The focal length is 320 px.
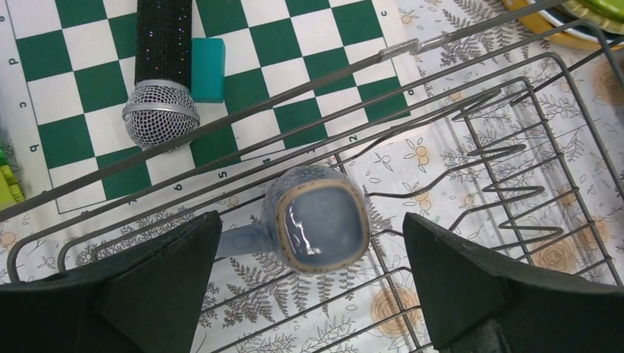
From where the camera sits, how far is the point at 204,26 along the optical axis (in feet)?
0.872

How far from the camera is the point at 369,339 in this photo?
0.831 ft

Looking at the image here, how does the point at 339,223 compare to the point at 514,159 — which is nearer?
the point at 339,223

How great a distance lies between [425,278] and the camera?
119 mm

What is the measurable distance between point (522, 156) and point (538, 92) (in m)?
0.062

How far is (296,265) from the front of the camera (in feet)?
0.473

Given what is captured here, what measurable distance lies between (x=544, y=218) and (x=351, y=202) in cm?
22.2

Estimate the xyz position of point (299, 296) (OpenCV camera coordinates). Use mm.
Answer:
(-12, 93, 253)

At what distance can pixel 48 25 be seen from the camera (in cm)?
25.8

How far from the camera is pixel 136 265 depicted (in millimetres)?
83

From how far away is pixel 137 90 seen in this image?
21.5 centimetres

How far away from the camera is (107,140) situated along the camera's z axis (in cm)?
25.2

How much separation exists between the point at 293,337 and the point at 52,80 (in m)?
0.284

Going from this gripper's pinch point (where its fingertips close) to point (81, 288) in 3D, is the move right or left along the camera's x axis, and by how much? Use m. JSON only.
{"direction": "left", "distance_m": 0.044}

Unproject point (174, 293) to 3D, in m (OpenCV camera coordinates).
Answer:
(-0.045, 0.037, 0.102)

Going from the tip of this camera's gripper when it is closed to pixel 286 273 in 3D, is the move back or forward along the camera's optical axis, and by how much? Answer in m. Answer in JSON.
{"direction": "forward", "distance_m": 0.105}

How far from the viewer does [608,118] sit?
28.4 centimetres

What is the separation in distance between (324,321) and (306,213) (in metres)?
0.145

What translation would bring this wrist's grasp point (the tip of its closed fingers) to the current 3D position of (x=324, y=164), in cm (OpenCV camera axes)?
(1.2, -3.2, 11.5)

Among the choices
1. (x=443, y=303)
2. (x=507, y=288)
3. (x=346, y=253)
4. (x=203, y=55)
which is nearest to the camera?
(x=507, y=288)

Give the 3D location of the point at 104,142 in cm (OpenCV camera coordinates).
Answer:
(-16.8, -3.0, 25.2)

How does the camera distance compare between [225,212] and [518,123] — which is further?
[518,123]

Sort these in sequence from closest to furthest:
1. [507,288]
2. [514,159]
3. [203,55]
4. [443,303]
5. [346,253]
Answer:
1. [507,288]
2. [443,303]
3. [346,253]
4. [203,55]
5. [514,159]

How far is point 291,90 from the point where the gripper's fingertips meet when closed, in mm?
64

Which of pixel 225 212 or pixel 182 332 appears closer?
pixel 182 332

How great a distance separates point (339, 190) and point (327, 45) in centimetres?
17.3

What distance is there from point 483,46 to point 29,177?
397 millimetres
